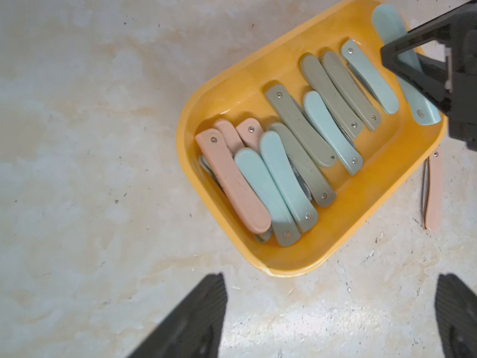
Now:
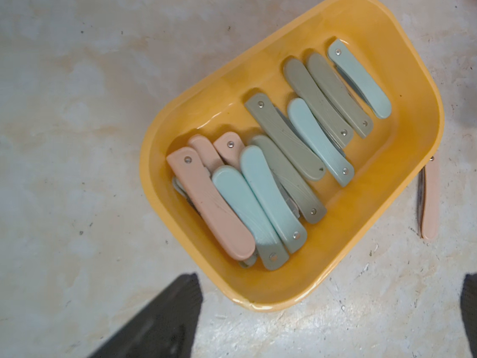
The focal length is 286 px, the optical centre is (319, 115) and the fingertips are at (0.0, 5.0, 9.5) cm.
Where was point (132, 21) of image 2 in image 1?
[168, 15]
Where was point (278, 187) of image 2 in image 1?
[293, 170]
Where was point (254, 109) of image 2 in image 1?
[273, 99]
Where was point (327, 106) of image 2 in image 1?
[339, 100]
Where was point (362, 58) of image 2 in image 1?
[373, 57]
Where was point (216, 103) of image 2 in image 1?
[239, 92]
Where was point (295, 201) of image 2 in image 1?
[308, 185]
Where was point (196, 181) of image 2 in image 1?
[221, 160]
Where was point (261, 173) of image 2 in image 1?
[278, 157]
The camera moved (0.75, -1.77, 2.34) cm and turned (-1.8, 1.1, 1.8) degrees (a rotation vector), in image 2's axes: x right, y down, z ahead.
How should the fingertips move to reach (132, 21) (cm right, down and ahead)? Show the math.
Same point in image 1: (168, 15)
Lens distortion: small
With the camera's turn undone = (168, 15) rotated by (1.8, -1.1, -1.8) degrees = (156, 9)
Parallax in x = 156 - 132 = 24 px
Pixels from centre = 156 - 319 = -163 px
Depth = (focal length · move right - pixels from centre · move ahead) / parallax = (286 · 0.75 - (-163) · 2.34) / 24 = (214.5 - (-381.42)) / 24 = 595.92 / 24 = 24.8 cm
Right of the camera ≈ -16.3 cm
Down from the camera ≈ -7.7 cm
From the fingertips = (right, down, depth) - fingertips = (-16.3, -7.7, 24.8) - (0.0, 5.0, 9.5) = (-16.3, -12.7, 15.3) cm
Between the fingers? no
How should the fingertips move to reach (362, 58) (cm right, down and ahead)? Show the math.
Same point in image 1: (373, 57)
Lens distortion: small, but non-square pixels can throw off triangulation
Depth ≈ 32.0 cm
Right of the camera ≈ 4.9 cm
Down from the camera ≈ -6.0 cm
From the fingertips = (right, down, depth) - fingertips = (4.9, -6.0, 32.0) - (0.0, 5.0, 9.5) = (4.9, -11.0, 22.5) cm
Between the fingers? no
